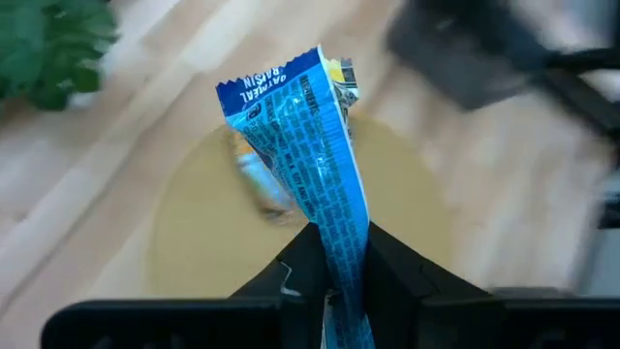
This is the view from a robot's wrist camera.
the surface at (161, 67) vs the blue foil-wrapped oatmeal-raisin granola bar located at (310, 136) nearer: The blue foil-wrapped oatmeal-raisin granola bar located at (310, 136).
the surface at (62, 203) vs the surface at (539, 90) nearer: The surface at (62, 203).
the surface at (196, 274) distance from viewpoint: 32.2 centimetres.
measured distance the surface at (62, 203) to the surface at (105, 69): 14.8 centimetres.
